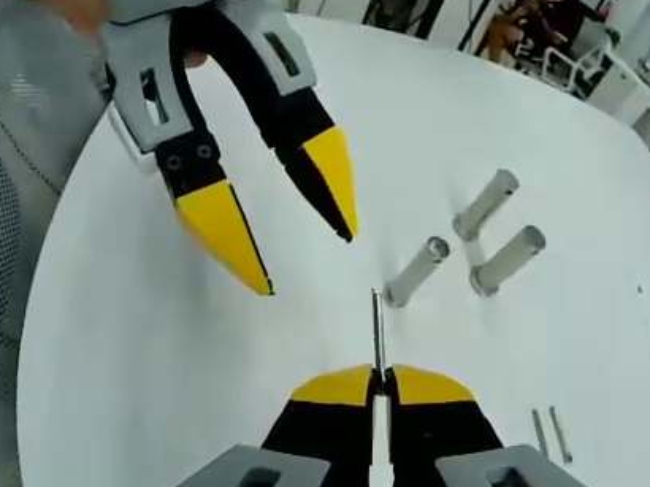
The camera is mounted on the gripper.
Query: Estimate, in the real 3D scene, the distance from pixel (143, 273) to pixel (284, 357). Roughly is fine.
Result: 10 cm.
Query: Work out how far pixel (501, 332) is from pixel (535, 69). Roughly is fine.
Result: 221 cm.
Query: Depth ordering question: pixel (425, 341) in front of pixel (368, 92) relative to the camera?
Result: Yes.
